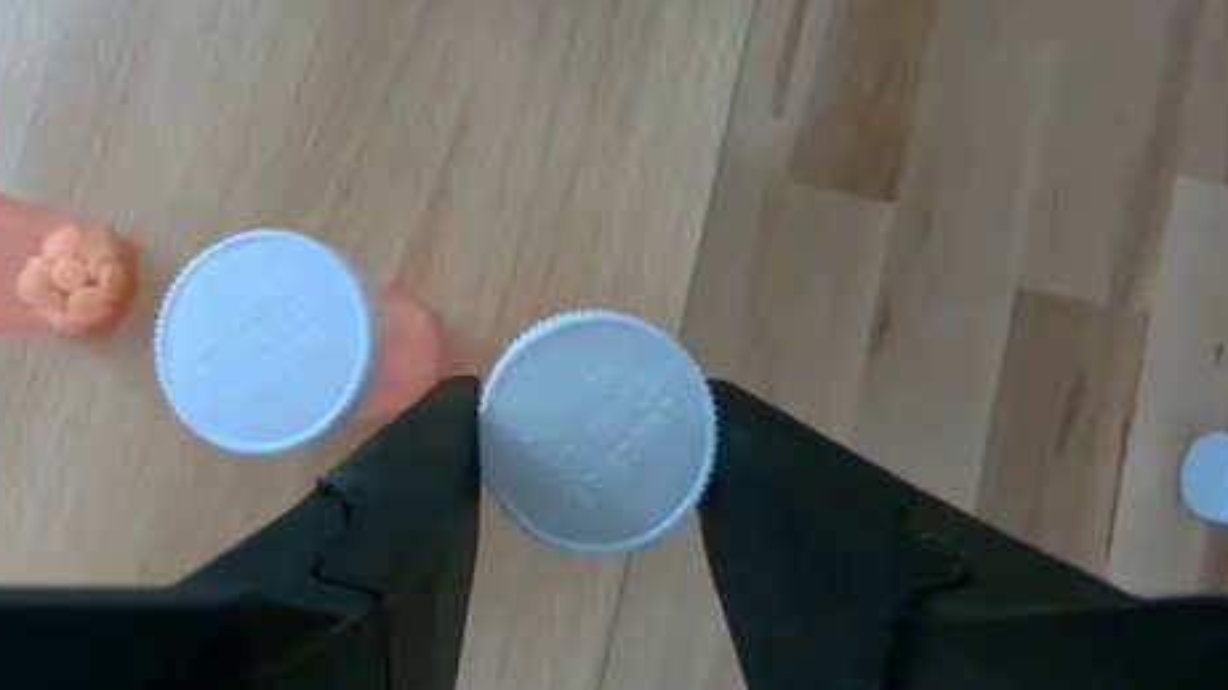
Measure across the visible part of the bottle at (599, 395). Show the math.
Real size: about 2.7 cm
Opposite edges: (599, 310), (599, 552)
Size in the image = 552 - 310 = 242 px
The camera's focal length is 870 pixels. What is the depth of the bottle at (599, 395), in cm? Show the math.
Depth = focal length * real size / size in the image = 870 * 2.7 / 242 = 9.7 cm
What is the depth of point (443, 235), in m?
0.160
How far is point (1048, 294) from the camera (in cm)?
28.7
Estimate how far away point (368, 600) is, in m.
0.056
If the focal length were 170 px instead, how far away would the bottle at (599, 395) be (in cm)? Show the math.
Depth = focal length * real size / size in the image = 170 * 2.7 / 242 = 1.9 cm
